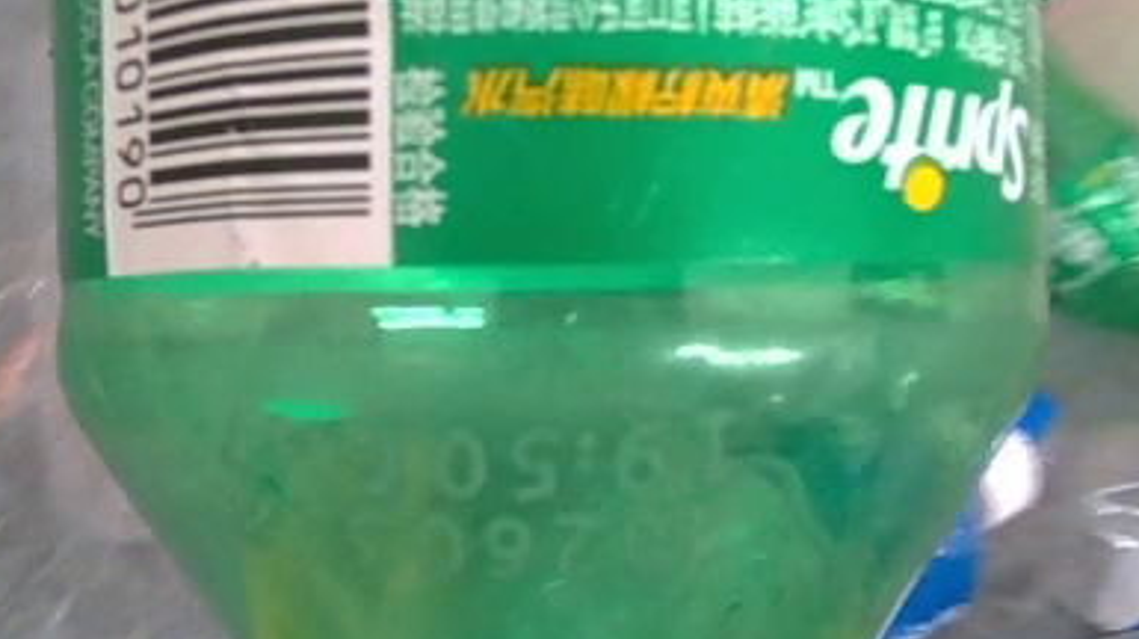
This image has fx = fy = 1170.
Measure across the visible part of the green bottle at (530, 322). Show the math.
True span ≈ 6.1 cm
Edges: (63, 322), (1042, 322)
Span in the image = 1042 - 63 = 979 px
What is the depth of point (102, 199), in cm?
6.8
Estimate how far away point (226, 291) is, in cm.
6.3
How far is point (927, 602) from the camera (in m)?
0.289
